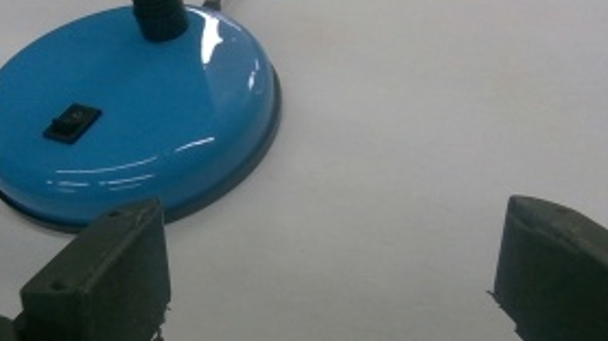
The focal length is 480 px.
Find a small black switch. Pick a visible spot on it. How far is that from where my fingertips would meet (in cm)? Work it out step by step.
Where the fingertips would meet: at (336, 268), depth ≈ 11.2 cm
Small black switch: at (73, 123), depth ≈ 19.6 cm
Forward = object depth - fingertip depth = 19.6 - 11.2 = 8.4 cm
Right of the fingertips ≈ -10.2 cm
Down from the fingertips ≈ -5.4 cm
Distance = √(forward² + right² + down²) = √(8.4² + (-10.2)² + (-5.4)²) = 14.3 cm
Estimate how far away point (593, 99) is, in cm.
22.7
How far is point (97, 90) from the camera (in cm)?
21.0
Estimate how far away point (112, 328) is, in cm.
7.6
